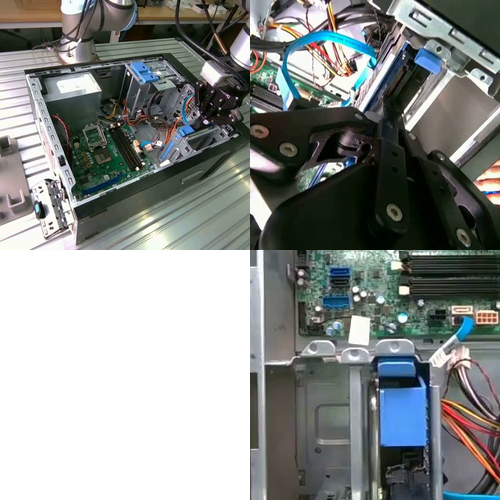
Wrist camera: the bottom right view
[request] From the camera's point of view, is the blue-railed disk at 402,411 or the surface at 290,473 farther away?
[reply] the surface at 290,473
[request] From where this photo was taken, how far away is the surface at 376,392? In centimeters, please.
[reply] roughly 16.1 cm
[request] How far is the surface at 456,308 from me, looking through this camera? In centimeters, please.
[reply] roughly 28.3 cm
